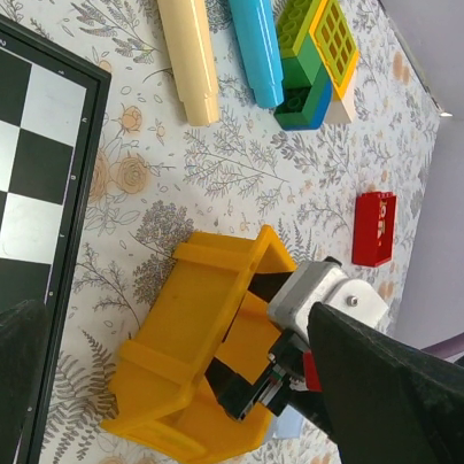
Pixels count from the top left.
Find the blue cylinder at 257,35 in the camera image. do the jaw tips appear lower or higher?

lower

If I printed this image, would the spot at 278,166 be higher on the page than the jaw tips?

yes

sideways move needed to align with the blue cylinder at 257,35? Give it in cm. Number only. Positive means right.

6.3

